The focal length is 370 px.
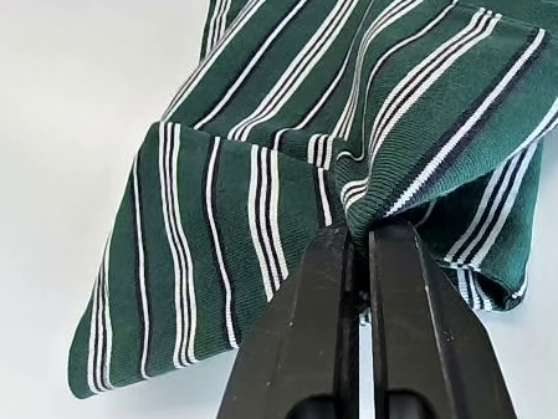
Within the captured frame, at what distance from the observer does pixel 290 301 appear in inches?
2.64

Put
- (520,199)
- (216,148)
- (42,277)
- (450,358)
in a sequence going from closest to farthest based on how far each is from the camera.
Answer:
(450,358) → (520,199) → (216,148) → (42,277)

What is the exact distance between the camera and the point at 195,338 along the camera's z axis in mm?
143

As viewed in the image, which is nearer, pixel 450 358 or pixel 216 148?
pixel 450 358

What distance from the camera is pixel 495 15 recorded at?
0.442ft

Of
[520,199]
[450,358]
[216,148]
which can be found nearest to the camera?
[450,358]

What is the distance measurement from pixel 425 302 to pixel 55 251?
22.5cm

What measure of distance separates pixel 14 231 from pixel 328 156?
207 millimetres

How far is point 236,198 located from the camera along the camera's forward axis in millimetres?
151

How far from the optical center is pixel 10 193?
0.266m

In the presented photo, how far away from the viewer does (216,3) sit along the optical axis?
0.236 m

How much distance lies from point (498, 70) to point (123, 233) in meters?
0.158

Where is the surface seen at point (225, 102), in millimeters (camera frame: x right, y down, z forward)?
(-25, -52, 189)

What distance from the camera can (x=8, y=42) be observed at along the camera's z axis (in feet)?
1.088

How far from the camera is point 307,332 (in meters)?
0.060

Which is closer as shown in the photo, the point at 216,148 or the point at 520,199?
the point at 520,199

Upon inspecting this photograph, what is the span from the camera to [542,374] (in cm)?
11.2

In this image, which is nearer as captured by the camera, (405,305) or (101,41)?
(405,305)

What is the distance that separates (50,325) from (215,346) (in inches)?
4.65

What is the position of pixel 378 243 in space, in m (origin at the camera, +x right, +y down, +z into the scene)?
(0.021, 0.007, 0.076)

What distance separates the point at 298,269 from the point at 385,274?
17 millimetres

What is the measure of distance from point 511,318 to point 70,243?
0.222m

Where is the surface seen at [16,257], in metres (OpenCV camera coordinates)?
(-0.148, 0.028, 0.241)
